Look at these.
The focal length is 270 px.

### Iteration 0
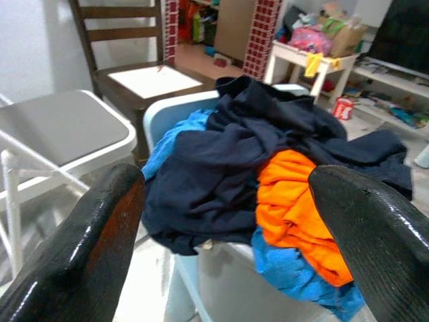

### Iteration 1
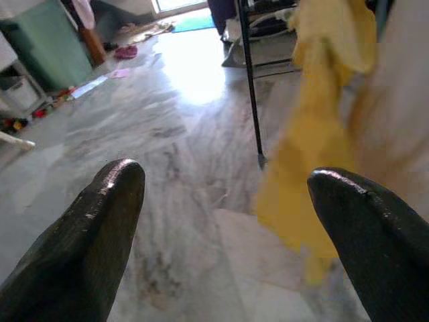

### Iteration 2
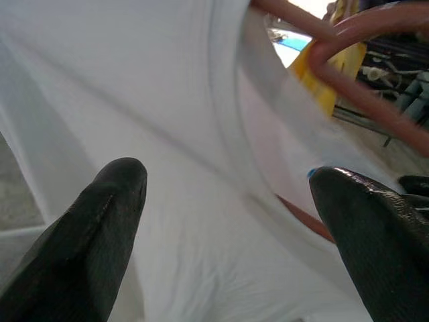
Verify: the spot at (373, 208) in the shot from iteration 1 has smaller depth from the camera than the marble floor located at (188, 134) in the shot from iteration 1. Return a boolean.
true
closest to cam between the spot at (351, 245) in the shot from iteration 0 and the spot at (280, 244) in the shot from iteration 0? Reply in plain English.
Looking at the spot at (351, 245) in the shot from iteration 0 and the spot at (280, 244) in the shot from iteration 0, what sits nearer the lens is the spot at (351, 245) in the shot from iteration 0.
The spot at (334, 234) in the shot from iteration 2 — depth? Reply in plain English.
The camera sees the spot at (334, 234) in the shot from iteration 2 at a depth of 9.0 cm.
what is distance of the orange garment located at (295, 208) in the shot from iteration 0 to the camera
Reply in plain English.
From the look of it, the orange garment located at (295, 208) in the shot from iteration 0 is 29.5 cm from the camera.
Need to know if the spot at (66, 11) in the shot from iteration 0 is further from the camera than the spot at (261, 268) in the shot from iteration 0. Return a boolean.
true
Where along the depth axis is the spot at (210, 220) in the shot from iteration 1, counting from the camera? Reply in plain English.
Looking through the camera, the spot at (210, 220) in the shot from iteration 1 is about 98.1 cm away.
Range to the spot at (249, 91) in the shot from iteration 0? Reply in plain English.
The distance between the camera and the spot at (249, 91) in the shot from iteration 0 comes out to 39.5 cm.
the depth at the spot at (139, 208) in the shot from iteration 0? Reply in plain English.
The spot at (139, 208) in the shot from iteration 0 sits 9.2 cm from the camera.
